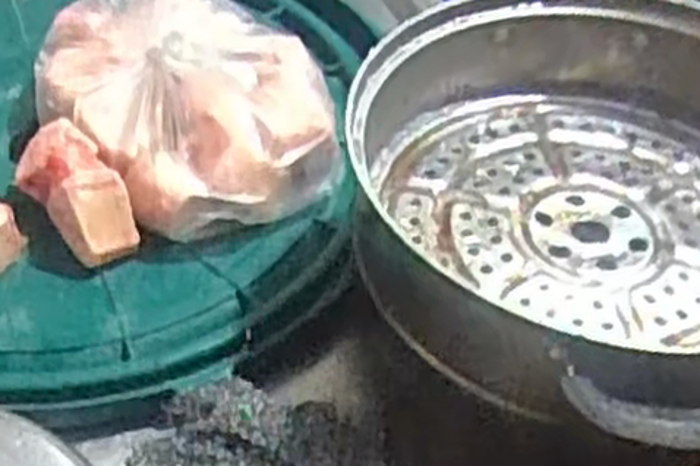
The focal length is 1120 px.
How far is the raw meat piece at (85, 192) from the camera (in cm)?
63.0
